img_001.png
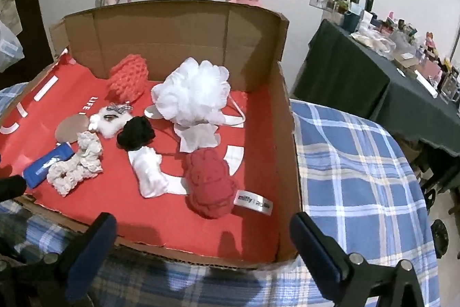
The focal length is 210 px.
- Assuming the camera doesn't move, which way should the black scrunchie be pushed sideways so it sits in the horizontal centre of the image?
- right
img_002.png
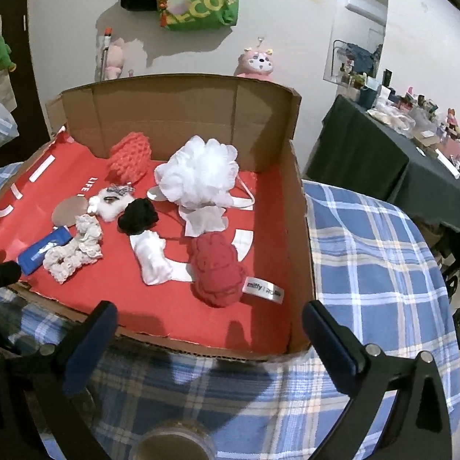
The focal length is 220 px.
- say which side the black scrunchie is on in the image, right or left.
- left
